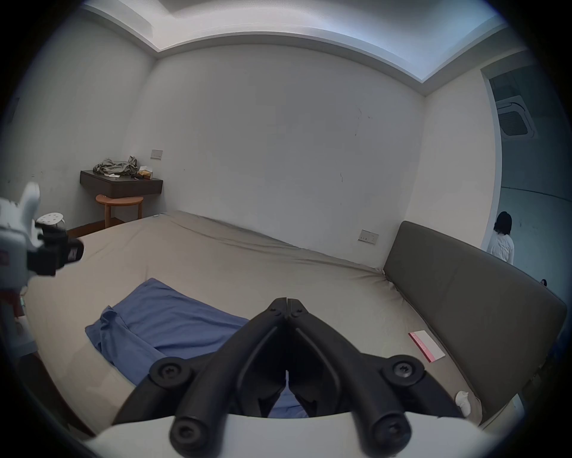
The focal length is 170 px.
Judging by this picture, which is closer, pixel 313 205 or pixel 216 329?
pixel 216 329

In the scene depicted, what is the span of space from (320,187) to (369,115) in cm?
79.8

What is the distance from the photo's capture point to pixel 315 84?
1.091m

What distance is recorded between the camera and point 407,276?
39.26 inches

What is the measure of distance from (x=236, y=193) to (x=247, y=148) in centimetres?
38.2

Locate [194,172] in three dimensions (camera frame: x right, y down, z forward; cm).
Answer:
(-81.7, -51.1, 133.0)

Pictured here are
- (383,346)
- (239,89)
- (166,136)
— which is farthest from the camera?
(166,136)

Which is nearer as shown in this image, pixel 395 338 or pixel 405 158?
pixel 395 338

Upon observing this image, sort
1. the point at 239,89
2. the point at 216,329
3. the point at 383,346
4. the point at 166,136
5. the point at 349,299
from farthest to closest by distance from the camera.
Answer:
1. the point at 166,136
2. the point at 239,89
3. the point at 349,299
4. the point at 383,346
5. the point at 216,329

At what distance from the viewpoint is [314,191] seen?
4.280 ft

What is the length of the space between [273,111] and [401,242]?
151.0 centimetres

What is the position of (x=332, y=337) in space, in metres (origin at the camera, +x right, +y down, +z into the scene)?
(0.022, 0.050, 0.067)

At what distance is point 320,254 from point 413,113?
1.650m

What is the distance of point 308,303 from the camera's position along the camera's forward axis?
0.713m

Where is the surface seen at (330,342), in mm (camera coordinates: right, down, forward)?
(20, 50, 63)

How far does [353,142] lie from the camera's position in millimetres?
1192

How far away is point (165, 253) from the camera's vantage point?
709 millimetres

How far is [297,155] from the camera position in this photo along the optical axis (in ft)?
4.095

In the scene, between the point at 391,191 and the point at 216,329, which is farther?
the point at 391,191

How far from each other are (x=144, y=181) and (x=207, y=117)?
80.4 centimetres

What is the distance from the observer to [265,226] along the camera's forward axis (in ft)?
4.567

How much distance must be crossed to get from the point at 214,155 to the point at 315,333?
5.009 ft

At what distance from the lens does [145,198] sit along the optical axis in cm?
142.2
